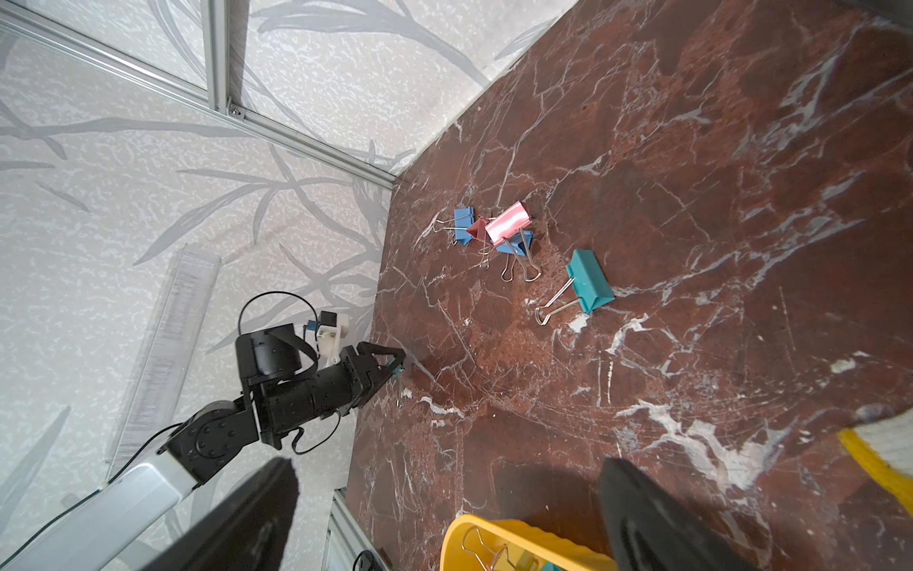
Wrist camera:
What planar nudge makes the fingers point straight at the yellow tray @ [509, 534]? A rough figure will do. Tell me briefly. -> Move 5 cm right and 17 cm down.
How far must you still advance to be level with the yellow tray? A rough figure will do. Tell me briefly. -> Approximately 8 cm.
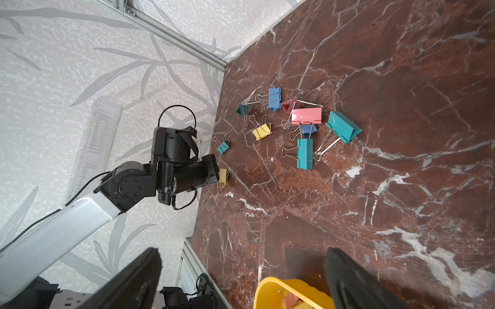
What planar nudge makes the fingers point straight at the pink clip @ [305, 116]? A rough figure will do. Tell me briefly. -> Move 11 cm right and 1 cm up.
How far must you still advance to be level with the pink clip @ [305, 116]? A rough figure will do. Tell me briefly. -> Approximately 25 cm.
